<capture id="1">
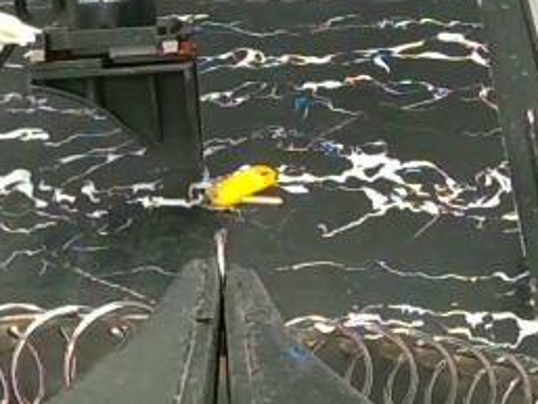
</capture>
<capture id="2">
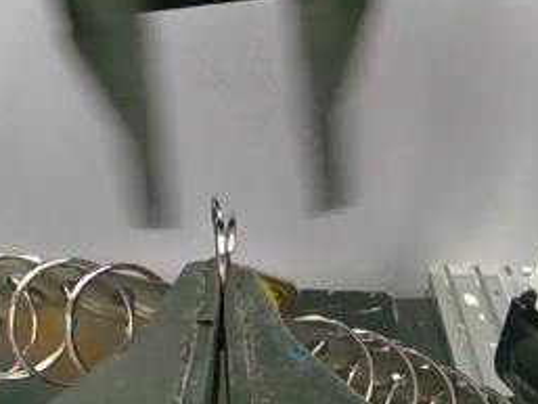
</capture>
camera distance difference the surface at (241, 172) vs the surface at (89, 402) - 655 mm
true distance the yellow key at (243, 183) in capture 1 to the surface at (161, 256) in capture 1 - 79 mm
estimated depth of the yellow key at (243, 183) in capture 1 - 559 mm
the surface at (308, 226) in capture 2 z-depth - 762 mm
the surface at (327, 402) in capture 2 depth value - 84 mm
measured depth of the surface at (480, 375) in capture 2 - 657 mm
